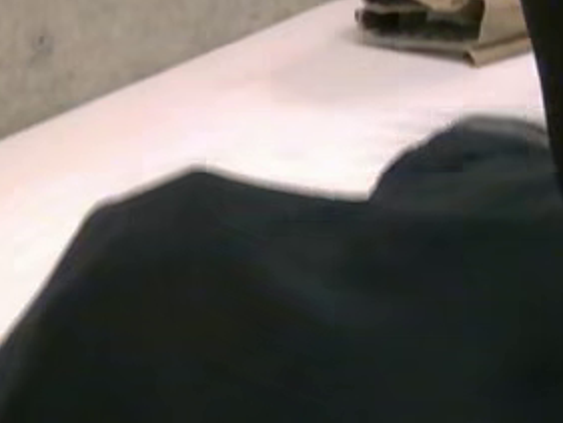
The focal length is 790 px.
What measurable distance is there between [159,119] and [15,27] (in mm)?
191

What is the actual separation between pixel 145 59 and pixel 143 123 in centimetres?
19.2

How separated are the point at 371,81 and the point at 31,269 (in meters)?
0.322

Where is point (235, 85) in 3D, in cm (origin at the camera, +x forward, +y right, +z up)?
(72.4, -4.3, 11.8)

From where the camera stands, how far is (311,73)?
69.8 cm

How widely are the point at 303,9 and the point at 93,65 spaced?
31.6cm

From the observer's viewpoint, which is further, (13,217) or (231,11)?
(231,11)

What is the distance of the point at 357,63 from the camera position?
0.699 m

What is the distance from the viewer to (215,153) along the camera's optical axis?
560 mm

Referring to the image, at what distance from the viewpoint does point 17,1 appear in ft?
2.410

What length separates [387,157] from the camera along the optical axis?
488mm

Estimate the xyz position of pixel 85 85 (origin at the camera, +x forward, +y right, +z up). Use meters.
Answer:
(0.803, -0.206, 0.132)

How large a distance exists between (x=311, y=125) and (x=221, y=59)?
308 mm

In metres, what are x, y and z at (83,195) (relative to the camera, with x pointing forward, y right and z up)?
(0.539, -0.138, 0.011)

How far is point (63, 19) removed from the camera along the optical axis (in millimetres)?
772

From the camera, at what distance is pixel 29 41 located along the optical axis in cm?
75.1

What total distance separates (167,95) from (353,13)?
10.66 inches

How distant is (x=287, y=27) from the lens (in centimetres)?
92.5

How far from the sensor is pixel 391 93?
0.600 m
